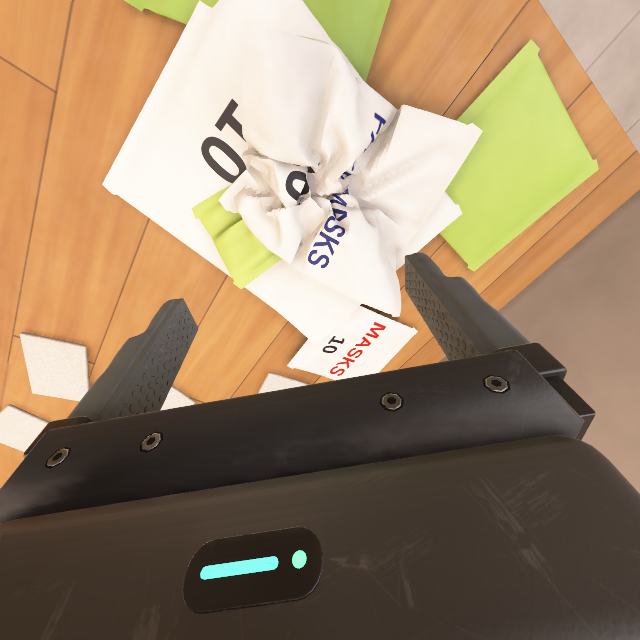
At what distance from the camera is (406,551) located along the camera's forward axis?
3.9 cm

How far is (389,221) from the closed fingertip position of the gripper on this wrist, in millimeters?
340

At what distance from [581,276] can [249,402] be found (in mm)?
1613

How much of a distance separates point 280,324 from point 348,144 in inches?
13.34

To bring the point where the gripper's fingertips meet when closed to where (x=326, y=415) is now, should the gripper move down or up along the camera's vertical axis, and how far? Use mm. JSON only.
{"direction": "down", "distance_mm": 33}

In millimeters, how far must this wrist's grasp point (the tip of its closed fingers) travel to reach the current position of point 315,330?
411

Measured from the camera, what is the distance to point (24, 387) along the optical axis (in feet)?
2.08

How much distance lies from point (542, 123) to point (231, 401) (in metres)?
0.55

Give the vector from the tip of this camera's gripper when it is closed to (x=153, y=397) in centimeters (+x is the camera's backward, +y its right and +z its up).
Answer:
(4.0, -5.1, -4.3)

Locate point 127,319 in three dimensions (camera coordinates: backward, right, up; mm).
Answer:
(-555, -361, 1)

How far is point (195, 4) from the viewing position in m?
0.33

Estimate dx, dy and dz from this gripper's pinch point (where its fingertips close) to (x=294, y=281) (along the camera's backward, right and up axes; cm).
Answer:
(-37.2, -3.3, 5.5)

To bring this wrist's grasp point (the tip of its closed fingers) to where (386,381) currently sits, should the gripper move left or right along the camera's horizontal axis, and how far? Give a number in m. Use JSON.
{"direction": "right", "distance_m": 0.027}

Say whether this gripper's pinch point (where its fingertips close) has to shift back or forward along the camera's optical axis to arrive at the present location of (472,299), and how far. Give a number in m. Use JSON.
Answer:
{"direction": "back", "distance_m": 0.048}

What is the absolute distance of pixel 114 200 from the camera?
0.44 meters

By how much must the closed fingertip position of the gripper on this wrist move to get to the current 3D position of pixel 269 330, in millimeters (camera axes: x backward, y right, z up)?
(-439, -88, -34)

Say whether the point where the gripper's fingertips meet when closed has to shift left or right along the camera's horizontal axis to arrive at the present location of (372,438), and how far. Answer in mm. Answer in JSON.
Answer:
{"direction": "right", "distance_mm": 22}

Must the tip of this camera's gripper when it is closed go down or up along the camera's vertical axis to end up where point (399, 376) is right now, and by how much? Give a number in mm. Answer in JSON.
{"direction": "down", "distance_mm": 26}

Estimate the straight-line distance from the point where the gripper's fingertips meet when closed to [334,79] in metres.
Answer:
0.29

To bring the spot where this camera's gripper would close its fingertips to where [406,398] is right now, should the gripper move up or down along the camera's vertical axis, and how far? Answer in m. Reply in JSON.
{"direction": "down", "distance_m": 0.029}
